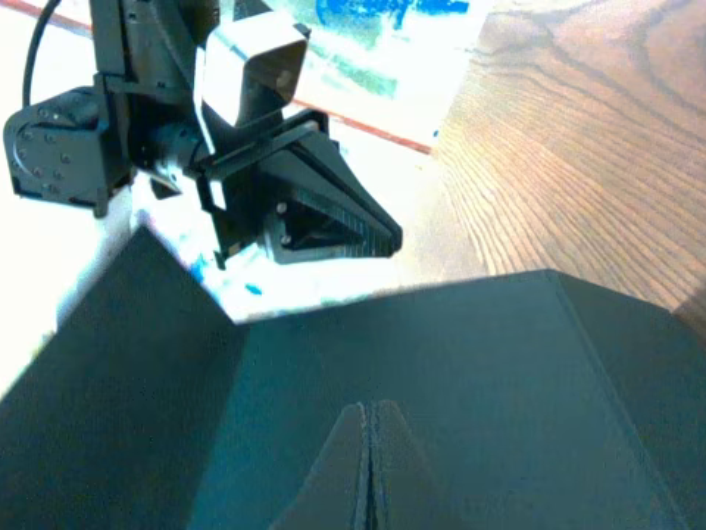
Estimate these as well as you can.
front-most of the spot at pixel (693,508), the spot at pixel (308,200): the spot at pixel (693,508)
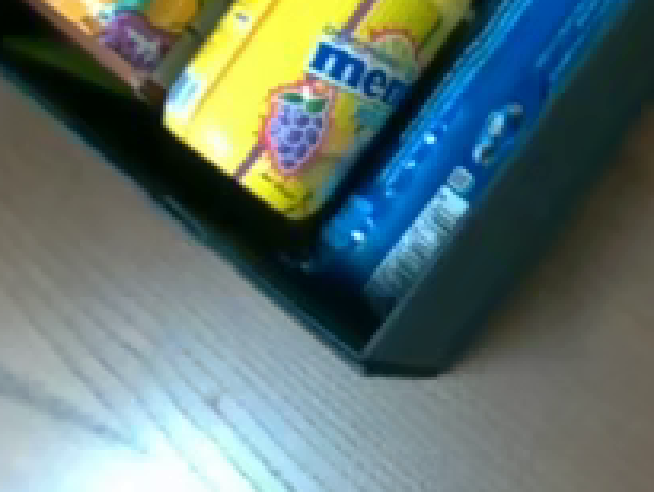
front-most of the spot at pixel (543,138), the spot at pixel (352,321): the spot at pixel (543,138)
